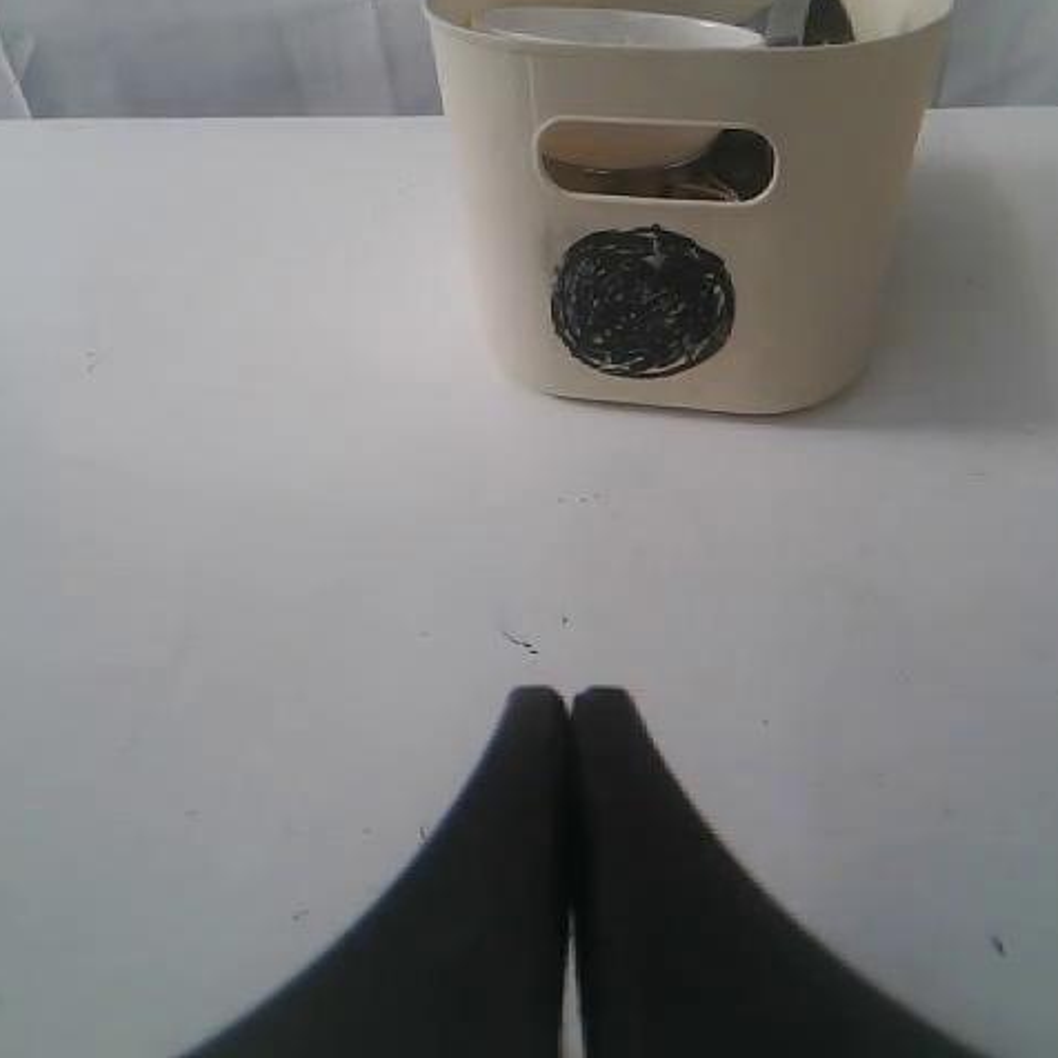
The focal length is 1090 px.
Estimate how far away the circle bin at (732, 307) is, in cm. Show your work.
Physical span ≈ 15.1 cm
Opposite edges: (463, 202), (901, 202)
Span in the image = 901 − 463 = 438 px
Depth = focal length × physical span / span in the image = 1090 × 15.1 / 438 = 37.6 cm
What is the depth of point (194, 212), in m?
0.594
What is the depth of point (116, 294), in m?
0.525
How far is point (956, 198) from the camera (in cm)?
56.6
